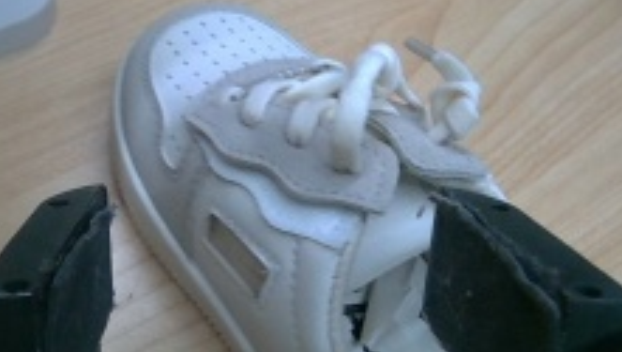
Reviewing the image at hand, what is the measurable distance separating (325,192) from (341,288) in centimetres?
2.0

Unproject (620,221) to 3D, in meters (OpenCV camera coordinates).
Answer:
(0.110, 0.017, 0.240)

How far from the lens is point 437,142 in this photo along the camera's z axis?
0.457 ft

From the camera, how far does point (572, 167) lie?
248mm

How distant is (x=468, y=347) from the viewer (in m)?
0.093

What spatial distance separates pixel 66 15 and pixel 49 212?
0.510ft

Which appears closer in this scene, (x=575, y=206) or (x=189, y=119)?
(x=189, y=119)

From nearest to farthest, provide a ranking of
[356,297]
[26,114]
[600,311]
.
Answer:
[600,311], [356,297], [26,114]

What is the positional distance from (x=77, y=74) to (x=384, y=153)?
0.406ft

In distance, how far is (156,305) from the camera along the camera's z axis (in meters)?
0.171

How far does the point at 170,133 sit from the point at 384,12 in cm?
13.8

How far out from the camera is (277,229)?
5.21 inches

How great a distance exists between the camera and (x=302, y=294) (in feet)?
0.416

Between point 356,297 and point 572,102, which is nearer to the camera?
point 356,297

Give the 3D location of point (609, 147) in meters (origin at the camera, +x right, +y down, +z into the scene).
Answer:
(0.114, -0.011, 0.259)

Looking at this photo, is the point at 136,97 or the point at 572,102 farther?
the point at 572,102

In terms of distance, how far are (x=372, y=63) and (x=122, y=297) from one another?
97 millimetres

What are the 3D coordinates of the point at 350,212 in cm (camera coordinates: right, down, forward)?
(0.8, 0.8, 12.9)

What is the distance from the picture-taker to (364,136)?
0.138m

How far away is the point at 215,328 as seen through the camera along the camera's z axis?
17.3cm

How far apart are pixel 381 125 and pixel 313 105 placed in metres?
0.016

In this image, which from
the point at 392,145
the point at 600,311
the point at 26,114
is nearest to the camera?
the point at 600,311

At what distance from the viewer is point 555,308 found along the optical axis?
0.076m
